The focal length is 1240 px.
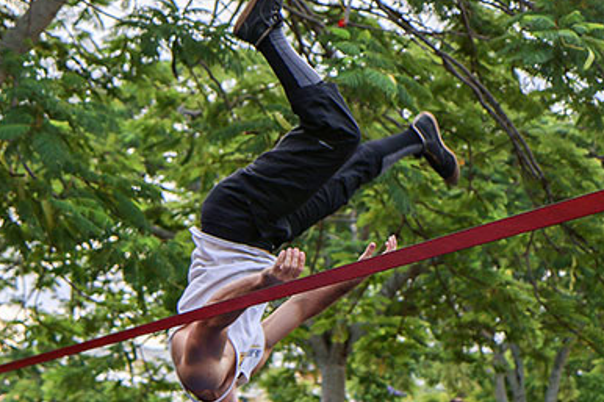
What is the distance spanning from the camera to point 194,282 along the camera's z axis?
493cm

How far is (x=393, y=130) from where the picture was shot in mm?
11322

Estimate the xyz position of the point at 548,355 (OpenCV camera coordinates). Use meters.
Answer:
(4.11, 2.59, 20.53)

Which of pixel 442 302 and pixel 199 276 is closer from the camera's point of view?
pixel 199 276

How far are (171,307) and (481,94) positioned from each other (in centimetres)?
381

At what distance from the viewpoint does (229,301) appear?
4433mm

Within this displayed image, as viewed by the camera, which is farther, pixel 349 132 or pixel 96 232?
pixel 96 232

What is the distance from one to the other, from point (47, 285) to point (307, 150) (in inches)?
412

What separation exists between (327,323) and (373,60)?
25.4ft

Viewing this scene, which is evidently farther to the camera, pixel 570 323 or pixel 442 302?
pixel 442 302

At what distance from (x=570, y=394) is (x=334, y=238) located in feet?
50.7

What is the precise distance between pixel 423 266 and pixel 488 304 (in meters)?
1.09

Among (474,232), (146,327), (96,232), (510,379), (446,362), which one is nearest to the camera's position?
(474,232)

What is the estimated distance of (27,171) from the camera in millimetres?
9566

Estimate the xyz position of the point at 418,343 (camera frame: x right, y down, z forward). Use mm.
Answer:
(1621, 1979, 17115)

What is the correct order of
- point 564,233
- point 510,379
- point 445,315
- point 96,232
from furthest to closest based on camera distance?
point 510,379 > point 445,315 > point 564,233 > point 96,232

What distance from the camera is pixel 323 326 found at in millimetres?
16168

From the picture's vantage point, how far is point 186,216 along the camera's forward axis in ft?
49.6

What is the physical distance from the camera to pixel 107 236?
10.1 metres

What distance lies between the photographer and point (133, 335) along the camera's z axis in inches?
199

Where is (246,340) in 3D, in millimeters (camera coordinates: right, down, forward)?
(-220, 551, 4873)

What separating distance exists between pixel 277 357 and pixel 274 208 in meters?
21.7

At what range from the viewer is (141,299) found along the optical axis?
11.2 metres
